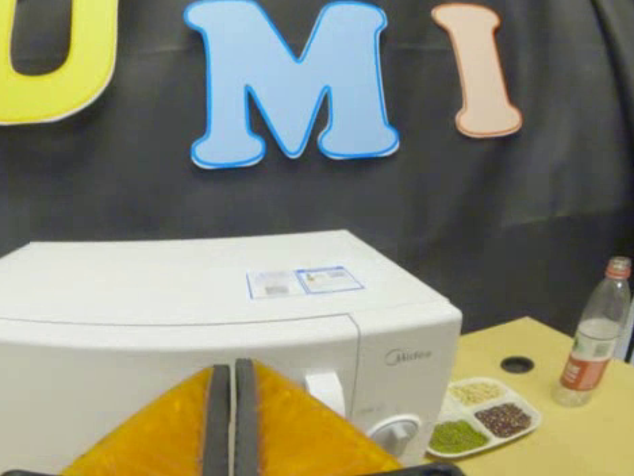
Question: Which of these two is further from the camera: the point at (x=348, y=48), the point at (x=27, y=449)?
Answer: point at (x=348, y=48)

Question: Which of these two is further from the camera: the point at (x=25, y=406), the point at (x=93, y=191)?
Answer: point at (x=93, y=191)

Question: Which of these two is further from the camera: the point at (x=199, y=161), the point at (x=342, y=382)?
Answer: point at (x=199, y=161)

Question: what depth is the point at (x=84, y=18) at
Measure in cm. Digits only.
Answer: 53.3

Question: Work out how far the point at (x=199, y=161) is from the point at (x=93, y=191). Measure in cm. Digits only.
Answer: 17.5

